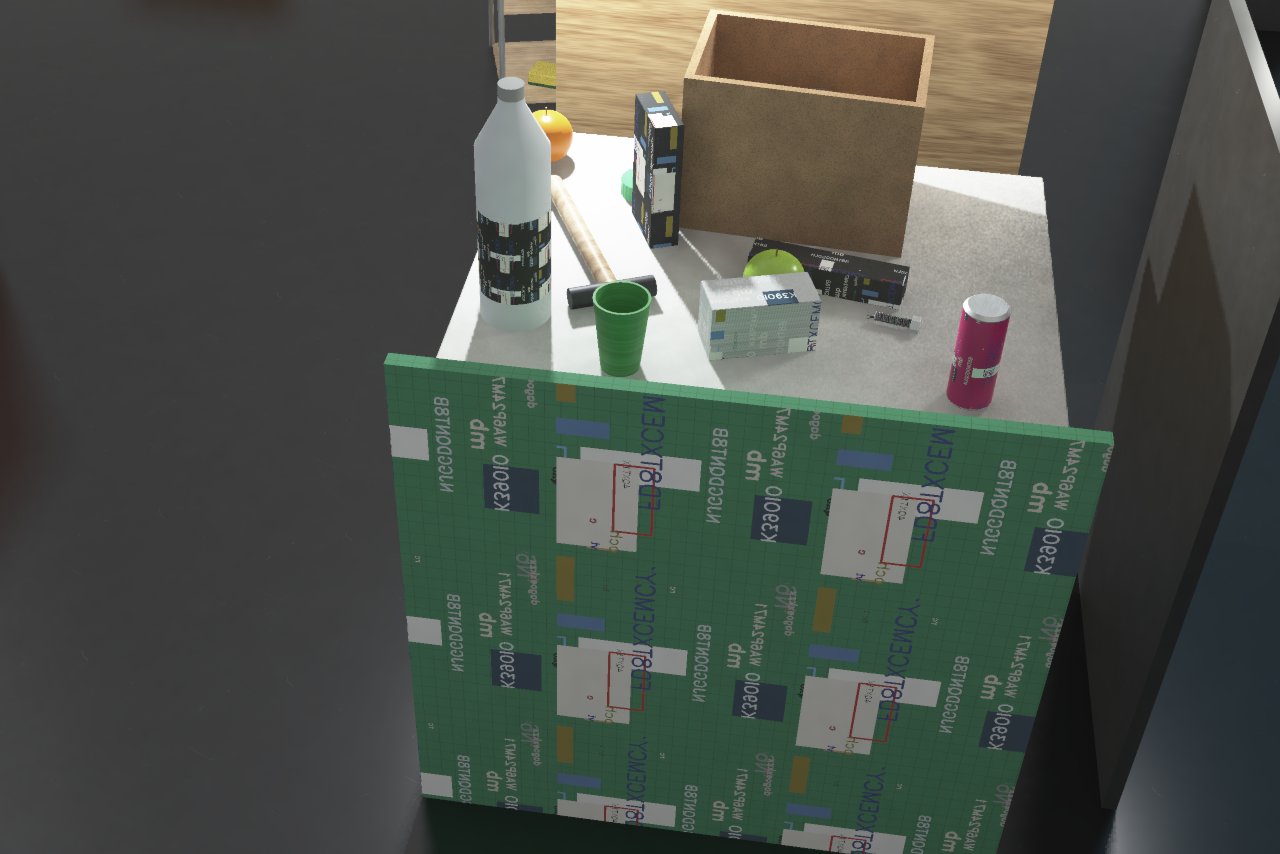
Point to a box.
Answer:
(657, 169)

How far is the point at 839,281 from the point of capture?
2.02m

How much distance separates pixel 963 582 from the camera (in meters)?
1.80

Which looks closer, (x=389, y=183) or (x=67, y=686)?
(x=67, y=686)

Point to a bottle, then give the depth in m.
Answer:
(513, 214), 1.851 m

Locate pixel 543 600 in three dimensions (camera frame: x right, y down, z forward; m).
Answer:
(-0.114, 0.206, 1.908)

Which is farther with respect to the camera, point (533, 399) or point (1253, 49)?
point (1253, 49)

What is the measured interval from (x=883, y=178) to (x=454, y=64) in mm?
1991

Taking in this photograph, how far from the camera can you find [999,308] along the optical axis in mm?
1795

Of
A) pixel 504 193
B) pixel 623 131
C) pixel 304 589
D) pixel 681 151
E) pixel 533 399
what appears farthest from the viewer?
pixel 623 131

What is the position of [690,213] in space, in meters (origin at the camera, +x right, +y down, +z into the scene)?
(0.067, -0.282, 2.131)

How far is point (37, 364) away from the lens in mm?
2883

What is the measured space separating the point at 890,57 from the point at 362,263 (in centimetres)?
135.6

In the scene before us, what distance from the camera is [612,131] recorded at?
2681 millimetres

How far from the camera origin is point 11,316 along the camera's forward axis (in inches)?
117.71

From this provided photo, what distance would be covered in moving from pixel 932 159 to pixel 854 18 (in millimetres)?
280

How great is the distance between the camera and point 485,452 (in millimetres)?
1771

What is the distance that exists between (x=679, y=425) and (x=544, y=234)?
329mm

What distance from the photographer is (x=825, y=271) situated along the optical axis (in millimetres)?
2015
